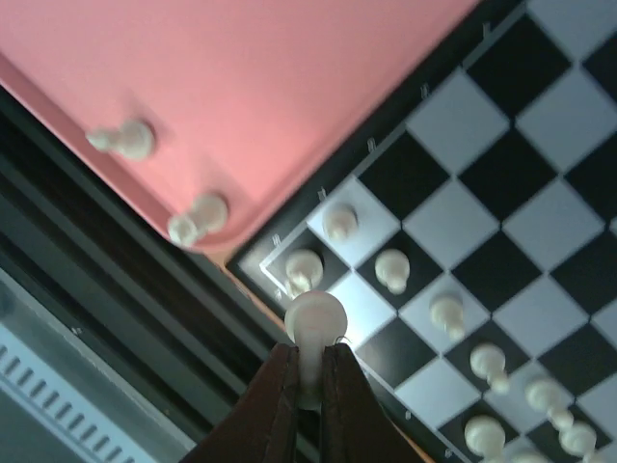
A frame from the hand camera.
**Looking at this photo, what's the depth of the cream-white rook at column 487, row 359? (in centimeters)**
17.9 centimeters

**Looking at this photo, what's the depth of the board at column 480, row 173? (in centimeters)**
16.8 centimeters

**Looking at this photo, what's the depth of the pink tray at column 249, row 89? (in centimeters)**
18.3 centimeters

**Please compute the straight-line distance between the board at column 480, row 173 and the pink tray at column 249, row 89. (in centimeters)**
11.5 centimeters

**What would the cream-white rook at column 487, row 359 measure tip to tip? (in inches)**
0.9 inches

